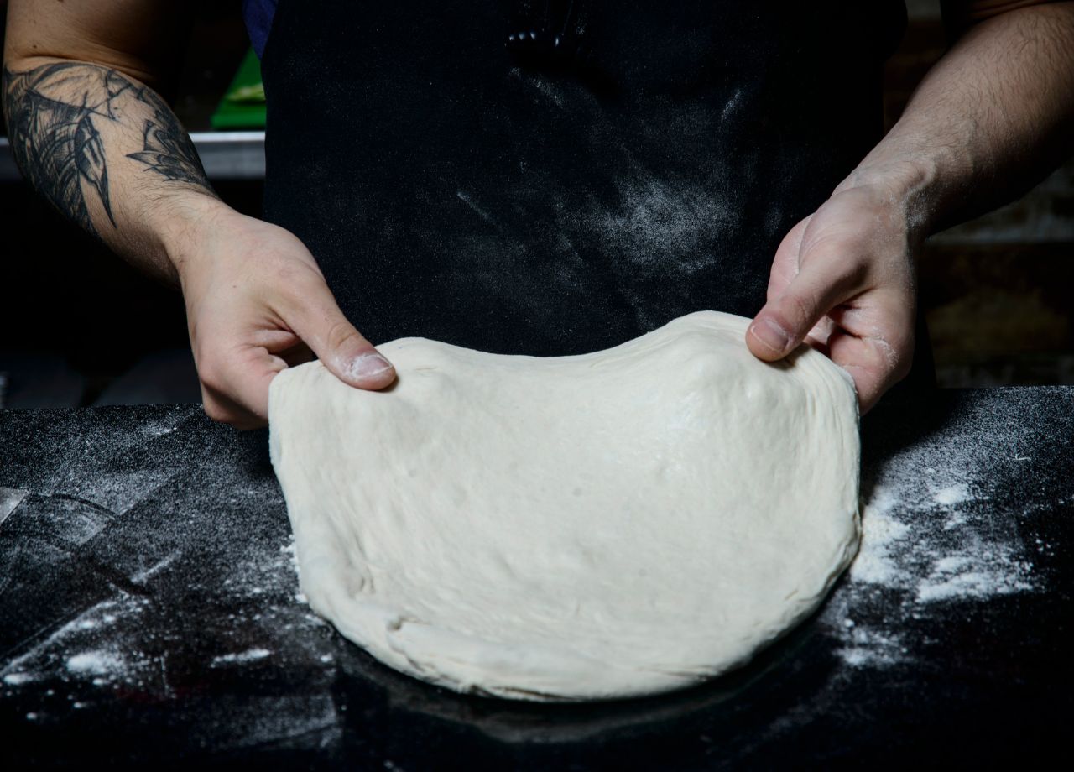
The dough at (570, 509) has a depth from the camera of 71 cm.
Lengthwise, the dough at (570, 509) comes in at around 29 cm.
